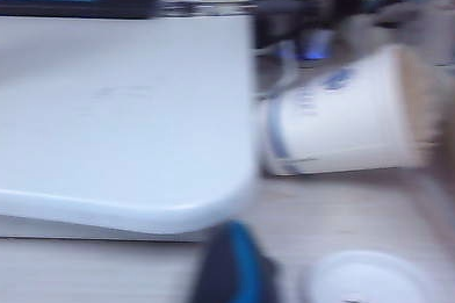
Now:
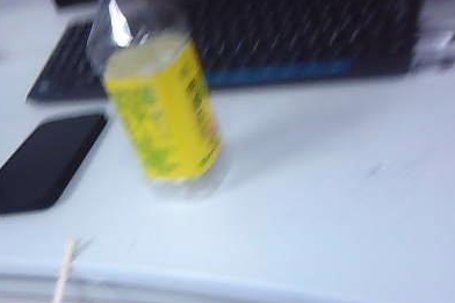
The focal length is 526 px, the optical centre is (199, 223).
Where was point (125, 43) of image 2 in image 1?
out of view
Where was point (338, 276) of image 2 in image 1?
[47, 179]
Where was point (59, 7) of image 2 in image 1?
out of view
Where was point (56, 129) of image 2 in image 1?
out of view
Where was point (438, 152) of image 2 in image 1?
[165, 80]
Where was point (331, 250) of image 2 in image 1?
[46, 156]
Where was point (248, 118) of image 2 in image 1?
out of view
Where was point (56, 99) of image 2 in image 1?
out of view
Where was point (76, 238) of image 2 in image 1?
out of view
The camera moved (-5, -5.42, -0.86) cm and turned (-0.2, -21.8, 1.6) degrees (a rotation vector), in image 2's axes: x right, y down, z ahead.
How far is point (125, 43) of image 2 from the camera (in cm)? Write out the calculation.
Same point in image 1: out of view, so can't triangulate
Estimated depth ≈ 32.7 cm
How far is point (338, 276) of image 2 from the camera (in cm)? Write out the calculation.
Same point in image 1: (47, 179)
Lens distortion: small
Corrected for the turn = (47, 179) rotated by (0.2, 21.8, -1.6) degrees = (250, 180)
Parallax in y = 180 − 276 = -96 px
Pixels from centre = 180 − 223 = -43 px
Depth = (focal length × move down − pixels from centre × move ahead) / parallax = (526 × (-5.42) − (-43) × (-0.86)) / (-96) = (-2850.92 − 36.98) / (-96) = -2887.9 / (-96) = 30.1 cm
